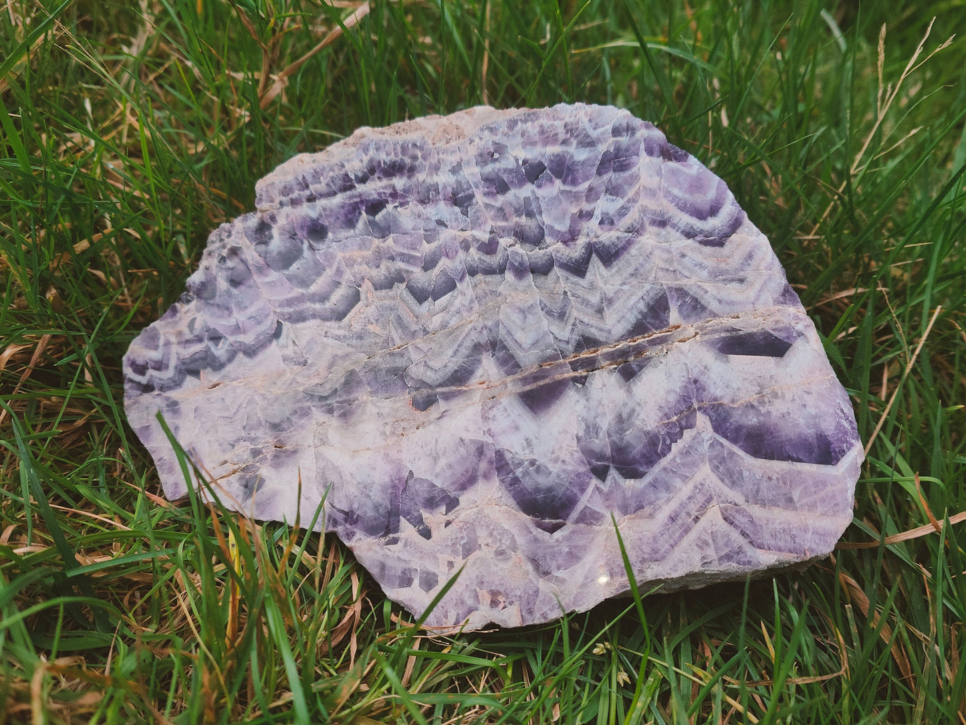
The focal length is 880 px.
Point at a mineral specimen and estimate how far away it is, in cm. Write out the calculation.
Location: (507, 366)
Edge pixels: (142, 332), (855, 425)
Size in pixels = √((855 - 142)² + (425 - 332)²) = 719 px
Physical size ≈ 23.5 cm
Distance = focal length × physical size / size in pixels = 880 × 23.5 / 719 = 28.8 cm
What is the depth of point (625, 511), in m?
0.273
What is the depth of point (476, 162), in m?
0.300
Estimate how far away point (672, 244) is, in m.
0.287
